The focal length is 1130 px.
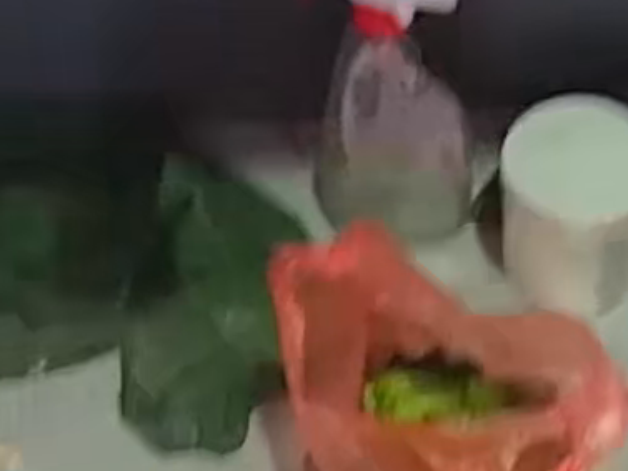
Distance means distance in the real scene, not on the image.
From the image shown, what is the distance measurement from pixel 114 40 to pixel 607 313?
37.1 cm

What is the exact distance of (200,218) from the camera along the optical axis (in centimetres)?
72.5

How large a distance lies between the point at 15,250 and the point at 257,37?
0.679 feet

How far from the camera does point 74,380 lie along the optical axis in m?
0.705

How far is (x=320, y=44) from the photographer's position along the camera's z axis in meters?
0.771

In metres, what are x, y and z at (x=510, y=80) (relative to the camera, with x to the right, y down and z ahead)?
(0.145, -0.114, 0.820)

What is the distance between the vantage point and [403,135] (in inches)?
27.98

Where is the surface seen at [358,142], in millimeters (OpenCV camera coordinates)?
(30, -60, 730)

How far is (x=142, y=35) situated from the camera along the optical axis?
0.780m

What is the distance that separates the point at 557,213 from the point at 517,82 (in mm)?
233

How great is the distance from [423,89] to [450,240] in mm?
121

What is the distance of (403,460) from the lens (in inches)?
20.53

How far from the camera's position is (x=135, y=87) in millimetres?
792

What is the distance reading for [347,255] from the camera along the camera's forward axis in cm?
50.9

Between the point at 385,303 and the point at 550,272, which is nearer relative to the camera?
the point at 385,303

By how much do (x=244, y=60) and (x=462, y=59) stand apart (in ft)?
0.523

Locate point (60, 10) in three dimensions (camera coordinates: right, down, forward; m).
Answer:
(-0.159, -0.144, 0.774)

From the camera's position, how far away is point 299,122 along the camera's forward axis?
78.7 cm

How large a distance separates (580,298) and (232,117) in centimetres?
27.3
